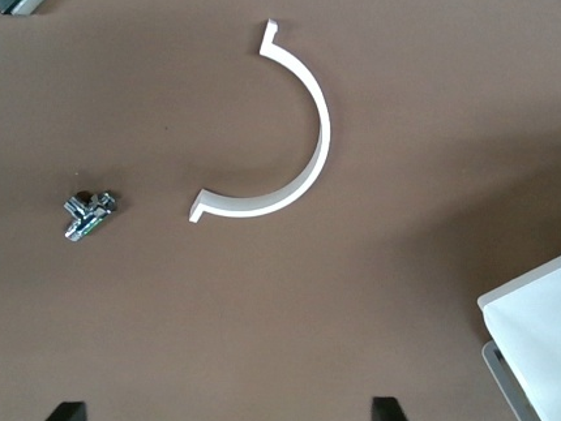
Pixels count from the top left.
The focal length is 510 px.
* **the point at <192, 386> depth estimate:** 610 mm
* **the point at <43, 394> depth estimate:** 612 mm
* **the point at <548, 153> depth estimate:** 478 mm
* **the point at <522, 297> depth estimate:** 422 mm
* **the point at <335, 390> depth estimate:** 618 mm
